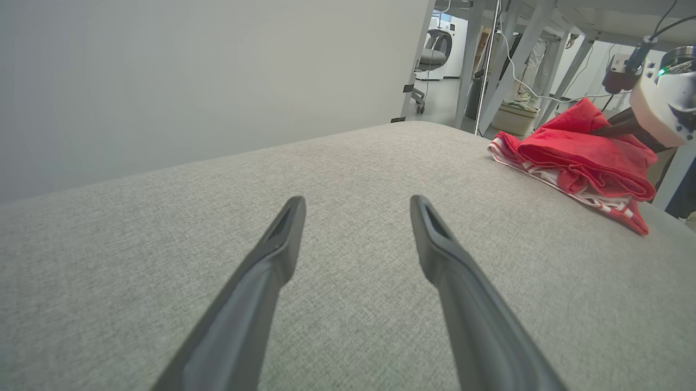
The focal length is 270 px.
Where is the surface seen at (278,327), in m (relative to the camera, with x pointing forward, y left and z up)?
(0.122, 0.032, -0.066)

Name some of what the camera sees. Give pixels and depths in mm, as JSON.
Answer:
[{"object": "garment", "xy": [576, 152], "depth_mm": 315}]

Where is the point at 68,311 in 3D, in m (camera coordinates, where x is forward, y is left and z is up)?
(0.112, 0.126, -0.057)

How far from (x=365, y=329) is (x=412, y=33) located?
74.1 centimetres

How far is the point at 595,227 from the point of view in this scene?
0.269m

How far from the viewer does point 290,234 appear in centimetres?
8.5

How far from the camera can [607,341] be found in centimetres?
14.8

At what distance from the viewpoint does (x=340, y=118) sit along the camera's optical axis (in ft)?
2.165

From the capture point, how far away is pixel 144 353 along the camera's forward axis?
0.340 feet

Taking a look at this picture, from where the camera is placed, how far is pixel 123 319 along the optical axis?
114 millimetres

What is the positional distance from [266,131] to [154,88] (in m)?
0.199

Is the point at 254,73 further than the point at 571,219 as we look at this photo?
Yes

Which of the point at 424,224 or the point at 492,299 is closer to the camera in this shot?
the point at 492,299

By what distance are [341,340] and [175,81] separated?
44.6 cm

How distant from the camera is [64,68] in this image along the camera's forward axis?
31.2 centimetres

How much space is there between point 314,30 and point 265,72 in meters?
0.128

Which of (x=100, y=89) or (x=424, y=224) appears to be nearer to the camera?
(x=424, y=224)

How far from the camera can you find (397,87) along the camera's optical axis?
74.5 centimetres
